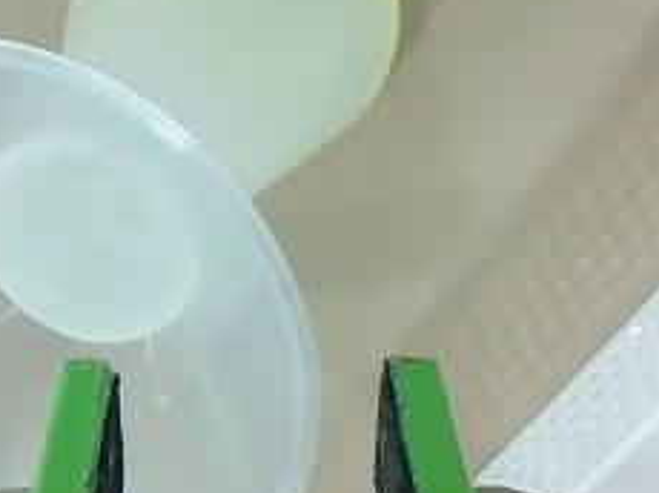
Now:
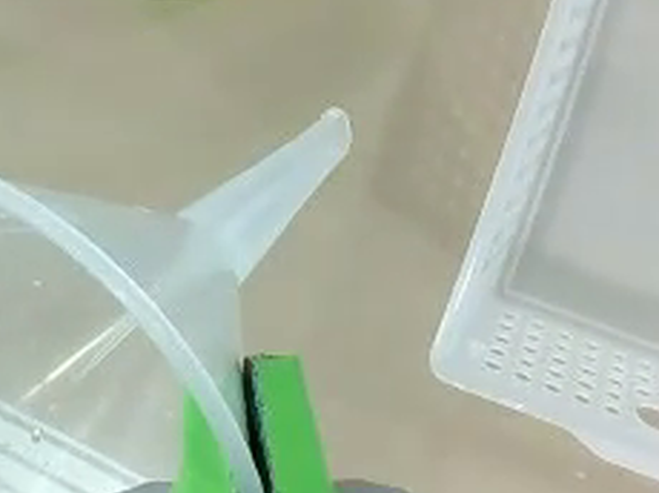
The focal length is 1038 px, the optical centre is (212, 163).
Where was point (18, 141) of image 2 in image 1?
out of view
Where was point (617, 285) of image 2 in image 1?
out of view
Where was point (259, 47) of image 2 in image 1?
[285, 215]
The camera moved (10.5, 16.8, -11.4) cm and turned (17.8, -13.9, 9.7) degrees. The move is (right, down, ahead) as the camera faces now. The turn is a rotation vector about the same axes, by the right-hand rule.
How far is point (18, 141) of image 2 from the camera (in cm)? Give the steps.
Match in image 1: out of view, so can't triangulate
Depth by eye: about 50.3 cm
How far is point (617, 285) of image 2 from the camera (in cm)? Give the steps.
Match in image 1: out of view, so can't triangulate
Depth by eye: about 40.6 cm
